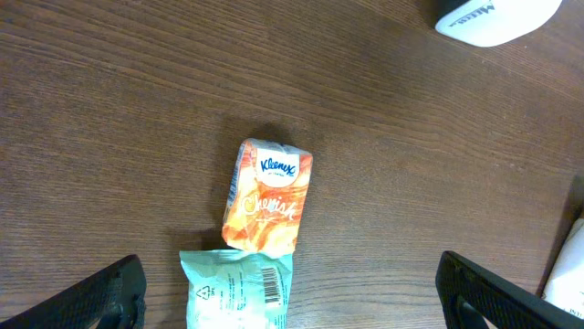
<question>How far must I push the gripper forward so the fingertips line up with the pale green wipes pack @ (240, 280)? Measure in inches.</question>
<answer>3.0 in in the pointing direction.</answer>
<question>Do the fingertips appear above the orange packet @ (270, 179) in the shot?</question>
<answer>No.</answer>
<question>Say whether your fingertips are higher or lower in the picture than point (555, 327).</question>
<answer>The fingertips are higher in the picture.</answer>
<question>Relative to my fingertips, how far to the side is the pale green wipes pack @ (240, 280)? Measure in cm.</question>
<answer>3.5 cm to the left.</answer>
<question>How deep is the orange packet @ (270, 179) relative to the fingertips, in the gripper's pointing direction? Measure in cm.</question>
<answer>Roughly 11.1 cm.</answer>
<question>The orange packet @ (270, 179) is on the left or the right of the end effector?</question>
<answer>The answer is left.</answer>
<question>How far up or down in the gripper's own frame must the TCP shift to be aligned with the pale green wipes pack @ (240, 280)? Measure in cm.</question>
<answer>It's 8.9 cm down in the gripper's frame.</answer>
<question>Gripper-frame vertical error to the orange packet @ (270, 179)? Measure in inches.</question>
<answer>Go 1.1 in down.</answer>
